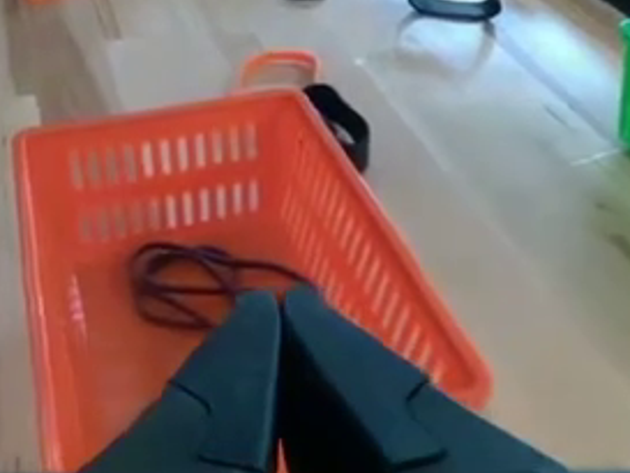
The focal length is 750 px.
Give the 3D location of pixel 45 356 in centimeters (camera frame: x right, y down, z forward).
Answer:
(-7.2, 3.2, 19.4)

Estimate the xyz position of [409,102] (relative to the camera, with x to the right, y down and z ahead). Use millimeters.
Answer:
(48, -70, 398)

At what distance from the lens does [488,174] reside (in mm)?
358

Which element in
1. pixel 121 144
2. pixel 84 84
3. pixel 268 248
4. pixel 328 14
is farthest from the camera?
pixel 328 14

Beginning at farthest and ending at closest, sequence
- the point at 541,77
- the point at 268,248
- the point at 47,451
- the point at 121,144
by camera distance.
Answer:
1. the point at 541,77
2. the point at 268,248
3. the point at 121,144
4. the point at 47,451

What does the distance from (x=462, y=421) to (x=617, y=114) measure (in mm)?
368

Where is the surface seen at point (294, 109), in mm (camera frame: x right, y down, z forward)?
(-9, -49, 290)

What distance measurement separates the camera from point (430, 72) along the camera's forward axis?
1.388 feet

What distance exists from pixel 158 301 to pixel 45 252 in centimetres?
5.1

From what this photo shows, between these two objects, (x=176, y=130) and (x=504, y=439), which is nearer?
(x=504, y=439)

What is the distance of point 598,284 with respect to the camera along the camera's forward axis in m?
0.31

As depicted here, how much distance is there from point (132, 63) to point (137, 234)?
154mm

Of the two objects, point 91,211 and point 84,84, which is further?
point 84,84

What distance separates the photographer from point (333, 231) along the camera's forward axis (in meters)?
0.27

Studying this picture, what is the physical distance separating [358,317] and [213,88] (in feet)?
0.62

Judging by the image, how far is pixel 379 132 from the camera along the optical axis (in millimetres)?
377

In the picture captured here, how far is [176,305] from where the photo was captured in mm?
277

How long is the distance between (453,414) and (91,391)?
202 mm

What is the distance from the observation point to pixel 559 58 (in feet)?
1.45

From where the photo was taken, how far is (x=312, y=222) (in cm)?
28.5

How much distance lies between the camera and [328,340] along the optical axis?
85mm

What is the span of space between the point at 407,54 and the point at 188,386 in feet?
1.27

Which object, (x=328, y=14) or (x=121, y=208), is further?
(x=328, y=14)
